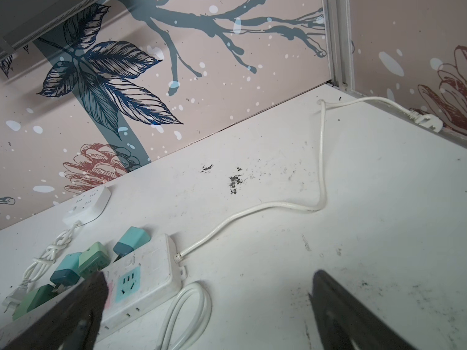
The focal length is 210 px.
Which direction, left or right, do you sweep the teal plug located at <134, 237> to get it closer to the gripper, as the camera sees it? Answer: right
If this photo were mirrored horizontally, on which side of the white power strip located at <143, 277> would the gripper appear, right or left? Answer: left
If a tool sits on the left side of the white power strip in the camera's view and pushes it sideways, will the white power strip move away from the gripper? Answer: no
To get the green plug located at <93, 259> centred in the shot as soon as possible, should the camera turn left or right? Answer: left
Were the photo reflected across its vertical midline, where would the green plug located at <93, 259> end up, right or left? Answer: right
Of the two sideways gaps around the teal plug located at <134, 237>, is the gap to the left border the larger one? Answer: no
